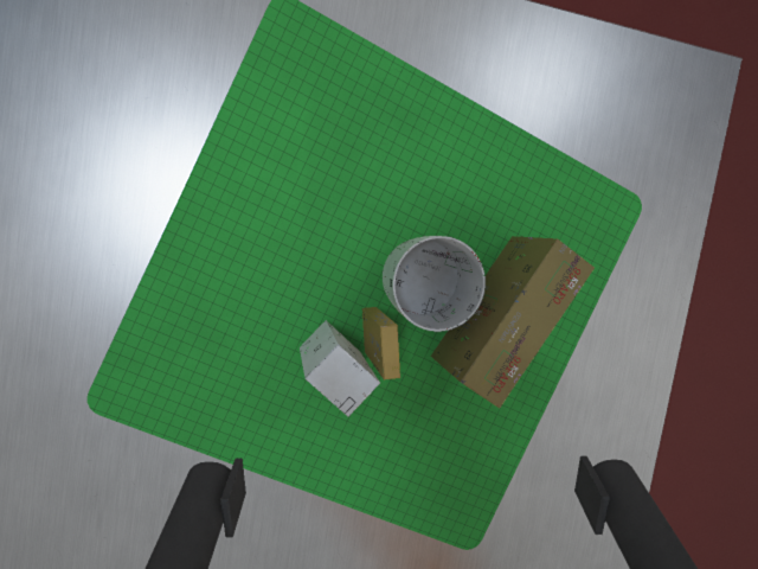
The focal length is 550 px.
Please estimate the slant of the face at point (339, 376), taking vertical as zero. around 90°
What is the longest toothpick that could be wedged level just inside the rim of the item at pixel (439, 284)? around 7 centimetres
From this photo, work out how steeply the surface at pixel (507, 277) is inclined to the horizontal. around 90°
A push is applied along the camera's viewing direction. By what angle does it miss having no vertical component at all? around 78°
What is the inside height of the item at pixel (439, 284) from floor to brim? around 5 centimetres
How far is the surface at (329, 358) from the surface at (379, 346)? around 4 centimetres
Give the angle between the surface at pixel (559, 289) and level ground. around 0°
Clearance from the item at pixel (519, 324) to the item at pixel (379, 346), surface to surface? around 5 centimetres
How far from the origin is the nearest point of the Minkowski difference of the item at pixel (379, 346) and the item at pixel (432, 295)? around 1 centimetre
